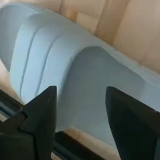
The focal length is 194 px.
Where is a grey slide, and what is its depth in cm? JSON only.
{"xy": [98, 94], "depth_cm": 19.4}
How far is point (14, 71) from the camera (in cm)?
20.2
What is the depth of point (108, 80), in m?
0.189
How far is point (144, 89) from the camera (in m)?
0.176
